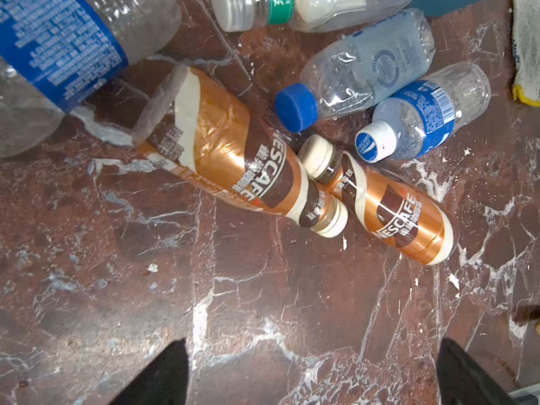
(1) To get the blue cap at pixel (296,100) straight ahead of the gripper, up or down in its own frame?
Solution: up
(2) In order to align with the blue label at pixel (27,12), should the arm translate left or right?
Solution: left
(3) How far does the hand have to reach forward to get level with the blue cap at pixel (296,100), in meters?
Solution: ~0.162 m
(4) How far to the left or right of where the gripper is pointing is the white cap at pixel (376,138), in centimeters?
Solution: 5.7 cm to the right
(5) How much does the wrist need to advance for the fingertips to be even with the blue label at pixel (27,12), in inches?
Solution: ~3.5 in
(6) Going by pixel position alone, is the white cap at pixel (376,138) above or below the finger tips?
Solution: above
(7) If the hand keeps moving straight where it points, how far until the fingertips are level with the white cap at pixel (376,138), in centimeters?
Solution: ~18.6 cm
